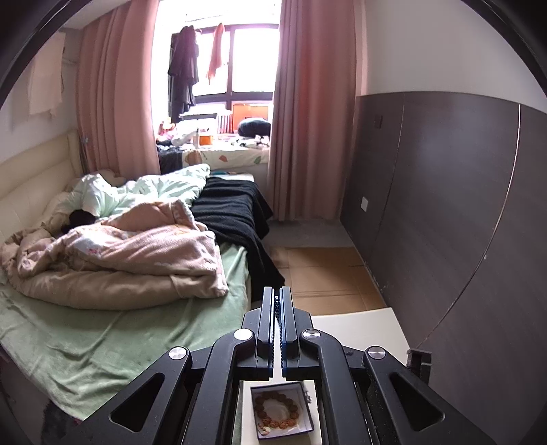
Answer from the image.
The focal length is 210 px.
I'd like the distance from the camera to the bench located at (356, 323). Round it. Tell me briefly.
Depth: 52 centimeters.
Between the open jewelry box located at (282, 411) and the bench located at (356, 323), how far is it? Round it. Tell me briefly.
About 31 centimeters, straight-line.
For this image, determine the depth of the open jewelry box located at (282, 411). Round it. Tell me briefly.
33 centimeters or so.
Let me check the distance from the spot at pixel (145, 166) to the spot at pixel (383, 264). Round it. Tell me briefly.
Best guess: 200 centimeters.
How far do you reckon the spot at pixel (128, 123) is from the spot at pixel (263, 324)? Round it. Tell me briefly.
Around 201 centimeters, point to point.
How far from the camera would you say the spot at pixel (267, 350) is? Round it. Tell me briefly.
The spot at pixel (267, 350) sits about 8 centimeters away.
